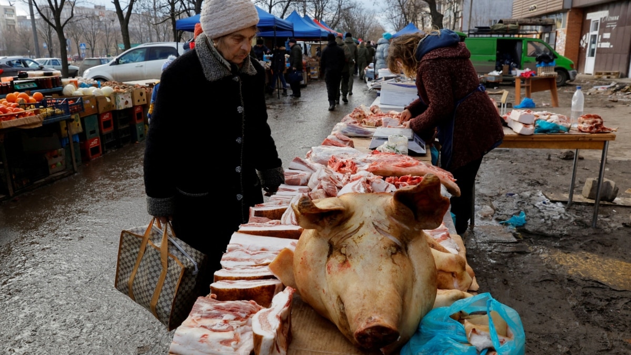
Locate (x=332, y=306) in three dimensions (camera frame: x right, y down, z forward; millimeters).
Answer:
(52, 406, 1466)

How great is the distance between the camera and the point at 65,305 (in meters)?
3.74

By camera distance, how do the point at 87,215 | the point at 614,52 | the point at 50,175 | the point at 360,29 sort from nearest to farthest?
the point at 87,215
the point at 50,175
the point at 614,52
the point at 360,29

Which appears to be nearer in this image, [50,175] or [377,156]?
[377,156]

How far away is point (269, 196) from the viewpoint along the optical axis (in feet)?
9.41

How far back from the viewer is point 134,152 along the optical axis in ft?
30.7

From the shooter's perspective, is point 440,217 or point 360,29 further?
point 360,29

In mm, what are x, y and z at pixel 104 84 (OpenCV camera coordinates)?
(-4644, -2041, 10297)

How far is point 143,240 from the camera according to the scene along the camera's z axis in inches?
91.2

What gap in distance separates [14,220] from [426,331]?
5856mm

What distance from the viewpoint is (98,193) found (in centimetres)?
674

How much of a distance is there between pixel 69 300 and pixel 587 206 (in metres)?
5.80

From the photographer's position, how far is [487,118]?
12.6ft

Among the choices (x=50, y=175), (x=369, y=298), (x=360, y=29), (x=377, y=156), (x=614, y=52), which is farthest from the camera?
(x=360, y=29)

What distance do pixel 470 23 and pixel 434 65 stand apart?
43.9 m

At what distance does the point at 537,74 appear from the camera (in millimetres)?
9680

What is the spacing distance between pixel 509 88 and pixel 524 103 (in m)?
15.5

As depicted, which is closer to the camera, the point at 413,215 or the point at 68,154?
the point at 413,215

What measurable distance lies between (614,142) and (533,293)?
6962 mm

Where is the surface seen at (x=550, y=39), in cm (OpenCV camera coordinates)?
(1471, -863, 2925)

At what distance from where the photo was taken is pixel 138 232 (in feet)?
7.80

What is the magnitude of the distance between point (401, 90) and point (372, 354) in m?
5.14

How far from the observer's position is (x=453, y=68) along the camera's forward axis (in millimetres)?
3652
